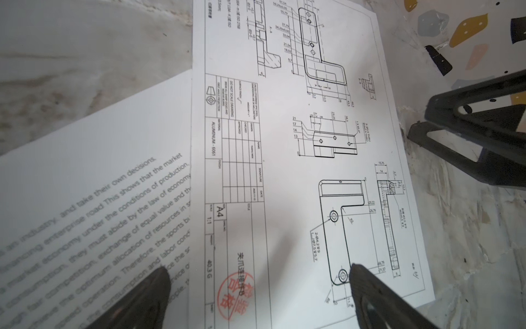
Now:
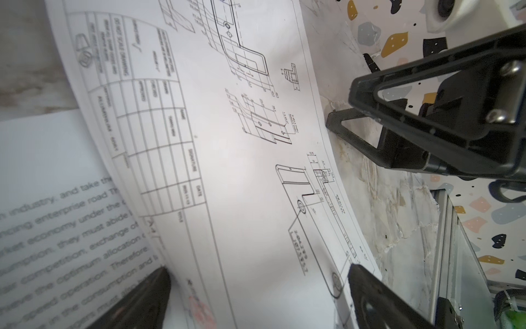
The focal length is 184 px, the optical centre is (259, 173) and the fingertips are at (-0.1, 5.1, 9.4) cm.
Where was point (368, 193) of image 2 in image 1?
[439, 209]
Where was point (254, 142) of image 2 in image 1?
[306, 162]
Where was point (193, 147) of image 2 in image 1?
[261, 167]
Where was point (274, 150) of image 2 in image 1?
[329, 165]
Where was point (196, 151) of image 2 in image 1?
[262, 170]
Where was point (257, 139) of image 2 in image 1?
[311, 158]
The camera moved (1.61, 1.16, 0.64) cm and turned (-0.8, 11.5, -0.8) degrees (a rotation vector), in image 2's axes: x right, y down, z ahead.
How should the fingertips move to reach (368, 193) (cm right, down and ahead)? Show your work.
In image 1: (439, 209)
Lens distortion: small, but non-square pixels can throw off triangulation
Depth by eye ≈ 22.1 cm
Right of the camera = (x − centre x) × depth ÷ focal length = (368 − 259) × 22.1 ÷ 184 = 13.1 cm
Down from the camera = (y − centre y) × depth ÷ focal length = (193 − 173) × 22.1 ÷ 184 = 2.4 cm
Offset = (right, down, depth) − fingertips = (13.1, 2.4, 22.1) − (-0.1, 5.1, 9.4) = (13.2, -2.7, 12.7) cm
If I closed now, would that point be between the fingertips? no
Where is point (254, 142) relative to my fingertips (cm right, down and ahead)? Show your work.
In image 1: (306, 162)
Lens distortion: small
Without the rotation = (306, 162) rotated by (0.8, -11.5, 0.8) degrees = (268, 160)
Shift in y = 160 − 142 = 18 px
Pixels from centre = 160 − 173 = -13 px
Depth = (focal length × move down − pixels from centre × move ahead) ÷ shift = (184 × 1.16 − (-13) × 0.64) ÷ 18 = (213.44 − (-8.32)) ÷ 18 = 221.76 ÷ 18 = 12.3 cm
Right of the camera ≈ -0.3 cm
Down from the camera ≈ -1.9 cm
Offset = (right, down, depth) − fingertips = (-0.3, -1.9, 12.3) − (-0.1, 5.1, 9.4) = (-0.2, -7.0, 2.9) cm
If I closed now, would that point be between the fingertips? no
